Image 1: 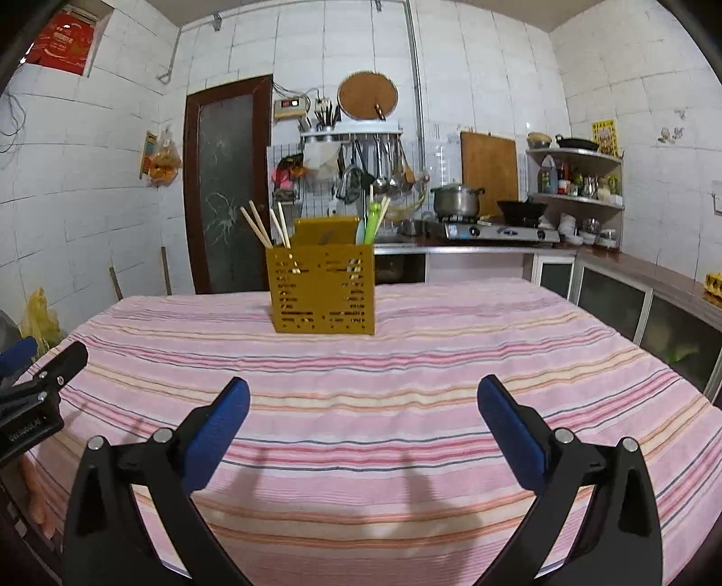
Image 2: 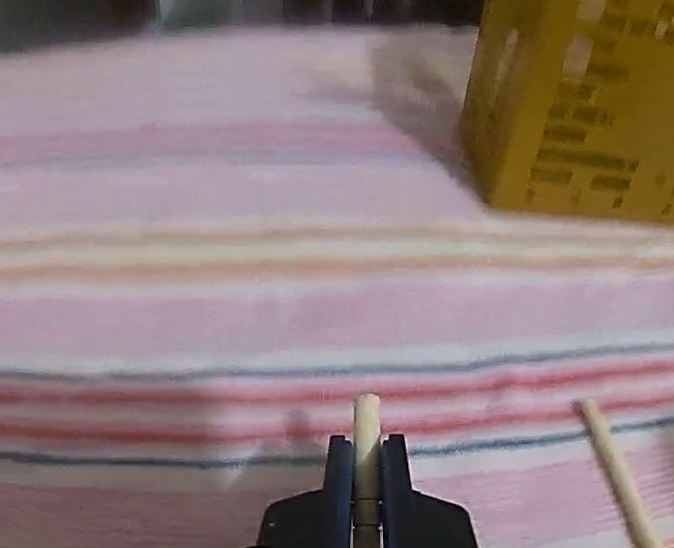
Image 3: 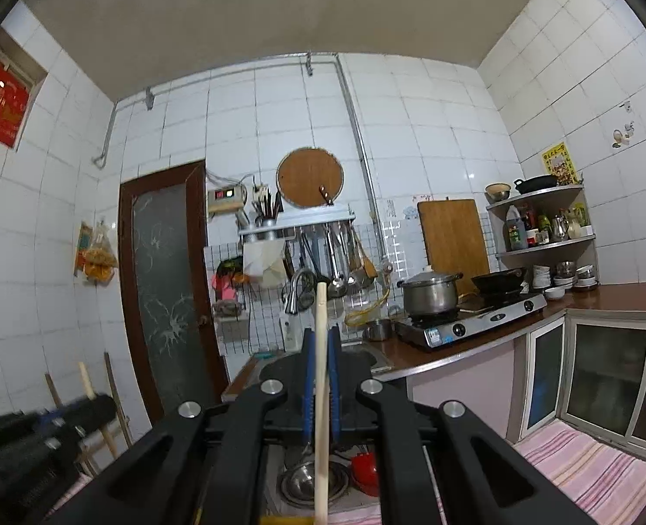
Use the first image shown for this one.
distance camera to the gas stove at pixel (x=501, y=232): 1.20m
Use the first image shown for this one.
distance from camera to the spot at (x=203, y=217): 1.60m
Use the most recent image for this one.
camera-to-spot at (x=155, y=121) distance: 1.42m
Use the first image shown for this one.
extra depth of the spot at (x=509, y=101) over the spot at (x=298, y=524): 1.29m
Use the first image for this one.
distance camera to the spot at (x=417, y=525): 0.13m
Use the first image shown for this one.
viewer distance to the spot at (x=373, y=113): 1.43m
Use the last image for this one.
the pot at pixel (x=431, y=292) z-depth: 1.01m
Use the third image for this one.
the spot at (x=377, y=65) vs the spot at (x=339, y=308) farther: the spot at (x=377, y=65)
